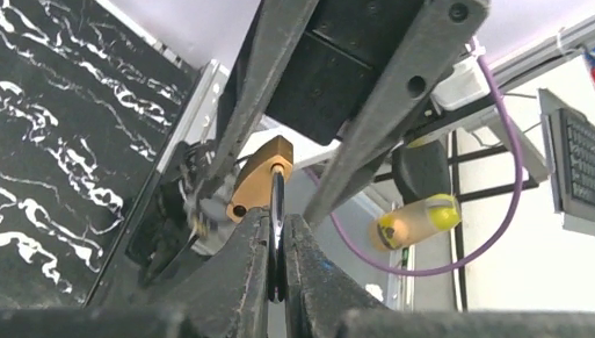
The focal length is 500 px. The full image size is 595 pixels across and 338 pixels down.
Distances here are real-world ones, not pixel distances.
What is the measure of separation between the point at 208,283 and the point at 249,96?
0.116 metres

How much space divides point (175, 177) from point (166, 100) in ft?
0.455

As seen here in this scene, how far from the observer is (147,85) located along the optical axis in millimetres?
734

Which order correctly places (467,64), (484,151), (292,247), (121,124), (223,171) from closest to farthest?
1. (292,247)
2. (223,171)
3. (467,64)
4. (121,124)
5. (484,151)

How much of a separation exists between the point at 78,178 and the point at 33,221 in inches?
3.09

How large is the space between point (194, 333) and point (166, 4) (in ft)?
2.655

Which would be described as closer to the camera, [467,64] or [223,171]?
[223,171]

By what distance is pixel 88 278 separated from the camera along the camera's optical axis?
55.6 cm

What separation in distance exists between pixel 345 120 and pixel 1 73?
506mm

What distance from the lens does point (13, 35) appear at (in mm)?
605

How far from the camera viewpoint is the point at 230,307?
3.05 inches

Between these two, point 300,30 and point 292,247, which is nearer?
point 292,247

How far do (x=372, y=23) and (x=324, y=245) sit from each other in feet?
2.249

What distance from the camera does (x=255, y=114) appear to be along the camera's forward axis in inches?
7.69

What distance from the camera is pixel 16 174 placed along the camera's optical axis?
1.776 feet

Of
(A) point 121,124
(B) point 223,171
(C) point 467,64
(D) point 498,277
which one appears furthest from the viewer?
(D) point 498,277

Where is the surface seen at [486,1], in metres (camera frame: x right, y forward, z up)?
(0.074, 0.197, 0.065)

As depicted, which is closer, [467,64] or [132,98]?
[467,64]

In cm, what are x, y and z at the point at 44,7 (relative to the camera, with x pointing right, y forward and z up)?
(-33.9, 65.5, 21.6)

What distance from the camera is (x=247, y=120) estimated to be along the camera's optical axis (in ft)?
0.629

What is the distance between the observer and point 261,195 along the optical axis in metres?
0.184

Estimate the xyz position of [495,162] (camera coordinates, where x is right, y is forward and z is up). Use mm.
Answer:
(846, 2163, 31)

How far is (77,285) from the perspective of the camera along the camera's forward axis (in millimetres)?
543
